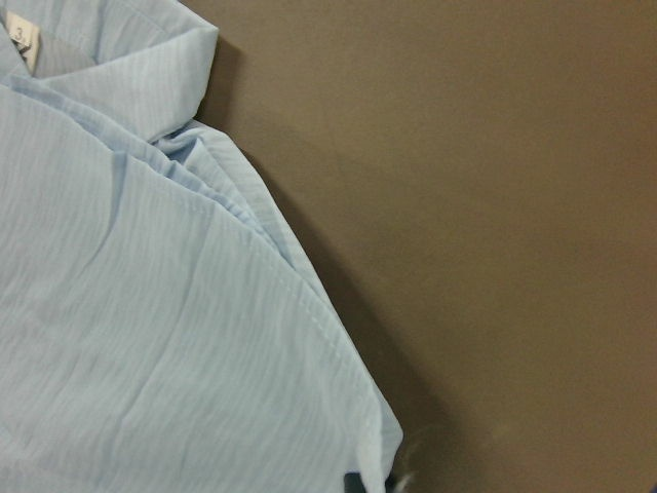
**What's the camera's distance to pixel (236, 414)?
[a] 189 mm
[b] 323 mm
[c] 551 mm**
a

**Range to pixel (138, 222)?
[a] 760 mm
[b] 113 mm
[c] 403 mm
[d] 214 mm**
d

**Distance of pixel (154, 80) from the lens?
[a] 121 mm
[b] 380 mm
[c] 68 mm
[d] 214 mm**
d

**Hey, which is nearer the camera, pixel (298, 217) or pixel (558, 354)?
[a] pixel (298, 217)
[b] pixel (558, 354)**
b

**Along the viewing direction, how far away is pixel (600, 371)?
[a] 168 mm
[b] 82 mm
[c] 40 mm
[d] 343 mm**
a

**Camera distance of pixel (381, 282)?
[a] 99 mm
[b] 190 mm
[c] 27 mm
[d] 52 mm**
b

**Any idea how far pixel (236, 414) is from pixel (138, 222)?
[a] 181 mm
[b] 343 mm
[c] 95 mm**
c

